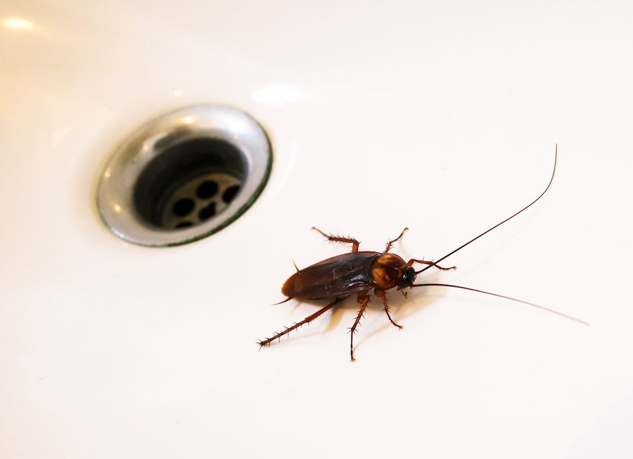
Question: How long is the metal drain cover at pixel (184, 175) physically?
a) 6.7 cm
b) 4.7 cm
Answer: a

Question: length the cockroach at pixel (373, 278) please
a) 2.8 cm
b) 4.8 cm
c) 8.2 cm
Answer: c

Question: How long would a straight line from the metal drain cover at pixel (184, 175) to the cockroach at pixel (373, 278) be?
a) 38.0 cm
b) 75.1 cm
c) 9.7 cm
d) 19.2 cm
Answer: c

